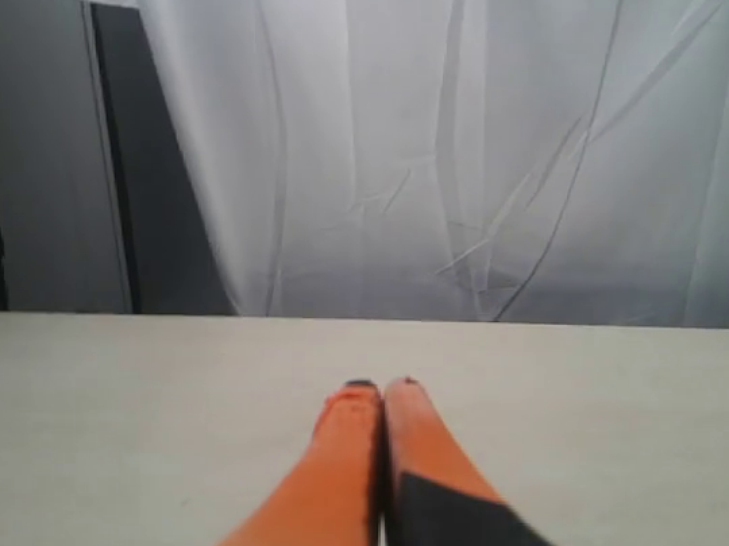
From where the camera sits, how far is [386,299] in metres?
0.821

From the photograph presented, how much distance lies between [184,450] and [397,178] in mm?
384

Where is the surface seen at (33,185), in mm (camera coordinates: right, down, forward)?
(-502, -134, 1021)

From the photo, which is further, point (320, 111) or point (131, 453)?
point (320, 111)

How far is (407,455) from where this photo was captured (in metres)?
0.090

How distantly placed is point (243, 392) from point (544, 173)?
1.370 feet

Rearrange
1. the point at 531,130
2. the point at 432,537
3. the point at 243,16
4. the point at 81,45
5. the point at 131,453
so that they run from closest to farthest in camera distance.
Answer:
the point at 432,537
the point at 131,453
the point at 243,16
the point at 531,130
the point at 81,45

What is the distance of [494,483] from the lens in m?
0.494

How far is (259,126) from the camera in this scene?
0.728 metres

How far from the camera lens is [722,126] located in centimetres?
73.7

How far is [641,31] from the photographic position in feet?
2.286

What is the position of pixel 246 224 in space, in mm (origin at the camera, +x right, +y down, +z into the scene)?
(-136, -56, 766)

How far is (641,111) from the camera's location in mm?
730

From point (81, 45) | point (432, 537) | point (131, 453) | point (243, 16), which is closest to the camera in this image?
point (432, 537)

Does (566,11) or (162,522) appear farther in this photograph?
(566,11)

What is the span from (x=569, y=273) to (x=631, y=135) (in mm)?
176

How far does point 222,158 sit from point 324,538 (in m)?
0.701

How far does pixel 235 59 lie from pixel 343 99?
0.120 m

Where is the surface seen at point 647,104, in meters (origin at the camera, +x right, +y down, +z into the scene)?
(0.312, -0.186, 0.728)

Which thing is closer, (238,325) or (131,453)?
(131,453)

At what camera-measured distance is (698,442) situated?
546mm

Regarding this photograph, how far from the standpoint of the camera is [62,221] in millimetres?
1051

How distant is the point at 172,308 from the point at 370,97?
570 millimetres
